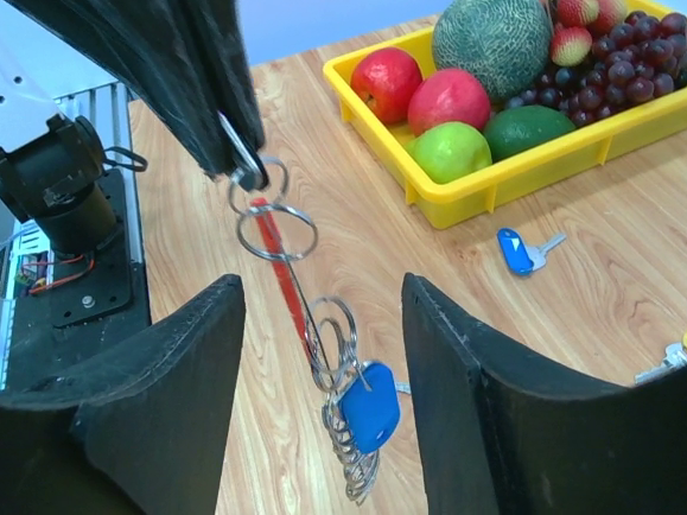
Say right or left: which way should the yellow fruit tray located at x=468, y=197 move to be centred horizontally in this photo? Answer in JSON. Answer: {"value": "left"}
Need to move the gripper toward the blue key located at x=509, y=241 — which way sideways should it go? Answer in JSON. Answer: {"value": "right"}
Moving forward 40 cm, would the gripper's fingertips stop short of the yellow fruit tray located at x=468, y=197? Answer in JSON. Answer: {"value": false}
